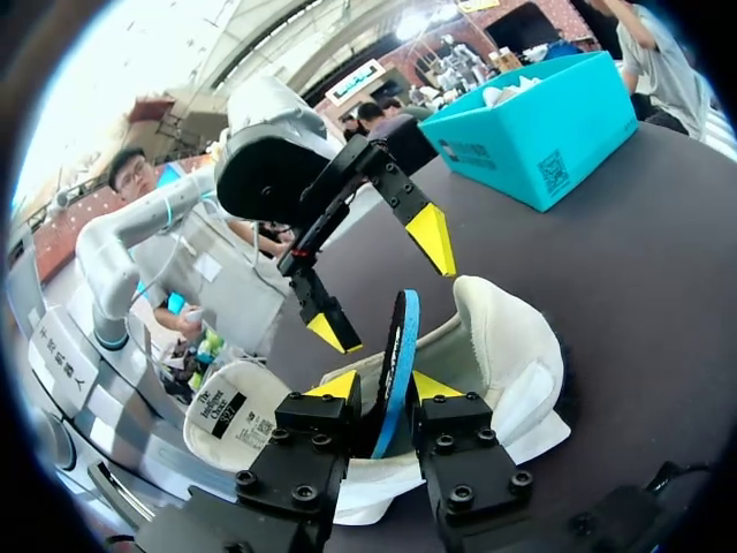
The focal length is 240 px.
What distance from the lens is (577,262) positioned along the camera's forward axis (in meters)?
0.176

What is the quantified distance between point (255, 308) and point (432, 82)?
21.667 feet

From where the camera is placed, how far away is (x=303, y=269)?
0.634 ft

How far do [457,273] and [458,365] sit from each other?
0.594ft

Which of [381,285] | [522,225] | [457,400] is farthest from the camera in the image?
[381,285]

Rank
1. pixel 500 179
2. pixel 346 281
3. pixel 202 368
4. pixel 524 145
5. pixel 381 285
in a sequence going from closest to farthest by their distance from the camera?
1. pixel 524 145
2. pixel 500 179
3. pixel 381 285
4. pixel 346 281
5. pixel 202 368

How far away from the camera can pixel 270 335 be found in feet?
2.805

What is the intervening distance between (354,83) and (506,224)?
7.490 meters

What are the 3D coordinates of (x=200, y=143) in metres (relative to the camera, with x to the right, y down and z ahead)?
(-4.729, -3.607, 4.094)

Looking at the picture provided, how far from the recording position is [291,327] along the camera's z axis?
1.916ft

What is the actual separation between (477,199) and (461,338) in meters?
0.319

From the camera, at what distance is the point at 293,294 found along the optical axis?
2.611 ft

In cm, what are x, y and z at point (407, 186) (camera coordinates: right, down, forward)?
(1.3, -5.8, 13.5)

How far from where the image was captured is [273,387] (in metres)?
0.130

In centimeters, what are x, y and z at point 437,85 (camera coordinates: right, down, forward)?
(130.4, -492.8, 445.4)

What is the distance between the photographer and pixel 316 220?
0.182 metres

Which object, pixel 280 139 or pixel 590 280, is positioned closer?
pixel 280 139

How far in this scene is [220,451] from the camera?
0.098 m

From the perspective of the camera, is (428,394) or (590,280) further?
(590,280)

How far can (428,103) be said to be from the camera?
4.258 m

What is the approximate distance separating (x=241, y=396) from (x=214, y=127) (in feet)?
23.578

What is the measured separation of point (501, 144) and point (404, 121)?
4.803 feet

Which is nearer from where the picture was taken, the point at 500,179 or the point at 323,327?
the point at 323,327
